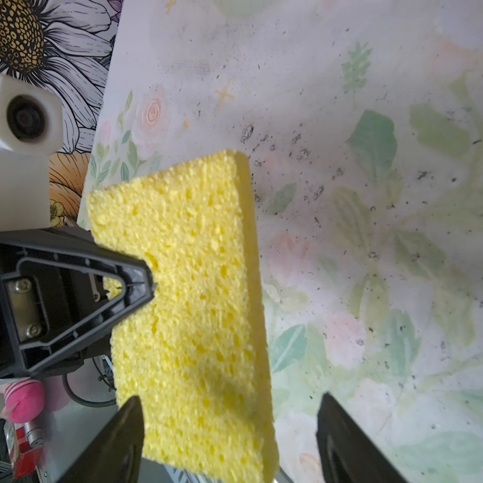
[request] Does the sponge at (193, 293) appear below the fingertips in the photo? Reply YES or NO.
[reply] NO
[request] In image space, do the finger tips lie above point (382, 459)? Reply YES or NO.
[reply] YES
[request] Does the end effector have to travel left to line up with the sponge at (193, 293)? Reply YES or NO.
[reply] YES
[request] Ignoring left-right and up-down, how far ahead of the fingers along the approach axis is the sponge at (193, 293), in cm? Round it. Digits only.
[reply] 3
